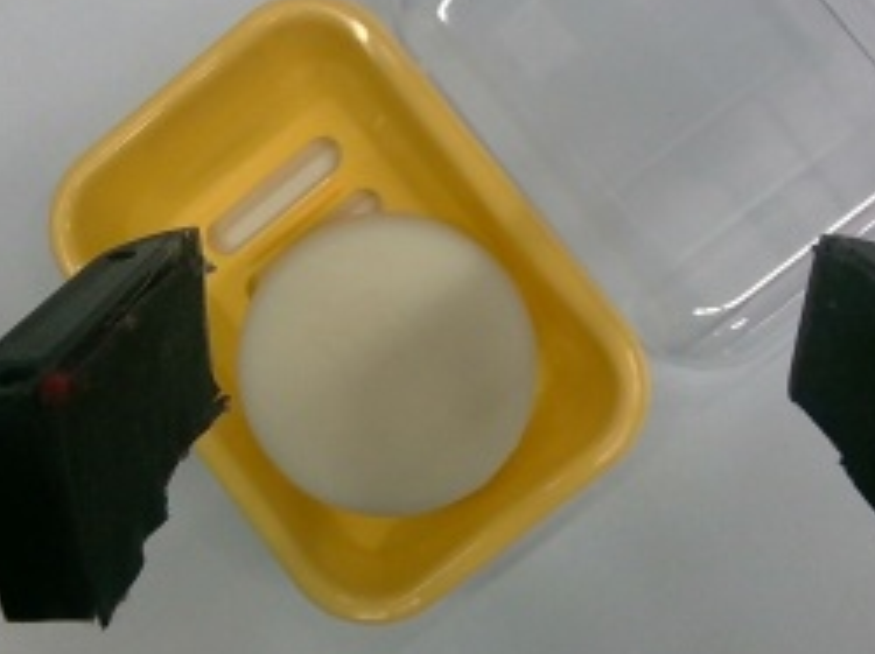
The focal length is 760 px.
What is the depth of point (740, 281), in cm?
19.7
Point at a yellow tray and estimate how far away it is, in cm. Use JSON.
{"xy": [306, 85], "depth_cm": 19.1}
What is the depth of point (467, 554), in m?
0.165
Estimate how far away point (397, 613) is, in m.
0.165
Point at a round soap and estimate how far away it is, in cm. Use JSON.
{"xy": [390, 344], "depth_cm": 15.3}
